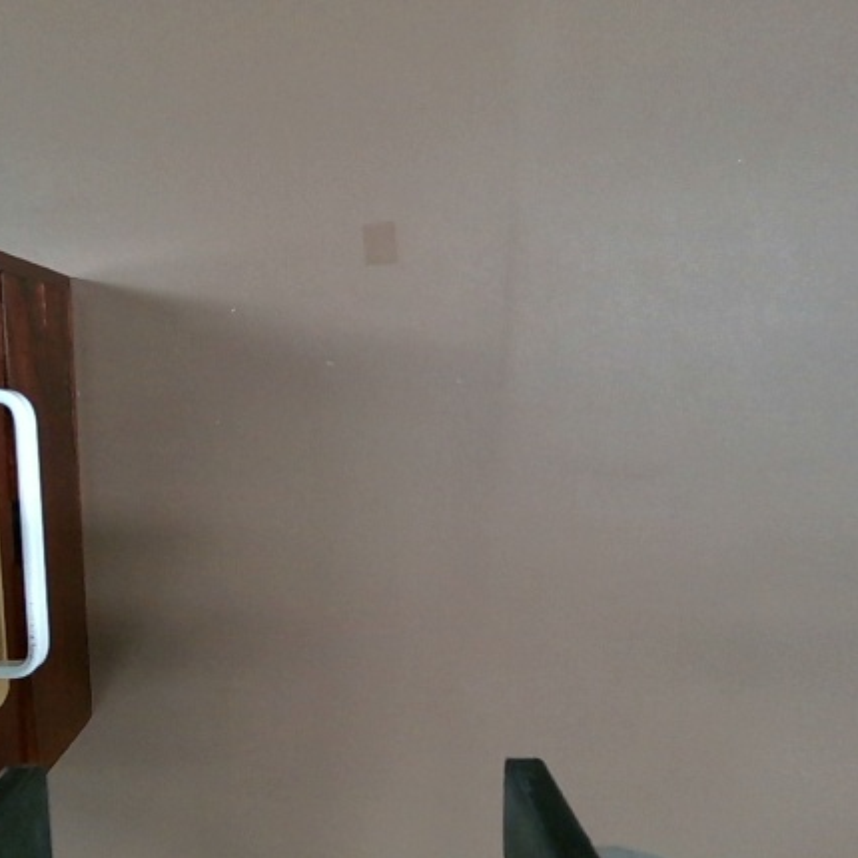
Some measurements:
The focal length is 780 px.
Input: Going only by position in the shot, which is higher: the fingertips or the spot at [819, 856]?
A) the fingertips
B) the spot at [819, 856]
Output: A
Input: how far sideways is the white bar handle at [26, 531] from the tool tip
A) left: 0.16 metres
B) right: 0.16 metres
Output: A
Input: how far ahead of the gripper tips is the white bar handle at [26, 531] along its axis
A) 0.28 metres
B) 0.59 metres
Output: A
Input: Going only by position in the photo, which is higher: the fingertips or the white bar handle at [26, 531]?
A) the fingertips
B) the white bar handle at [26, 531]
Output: B
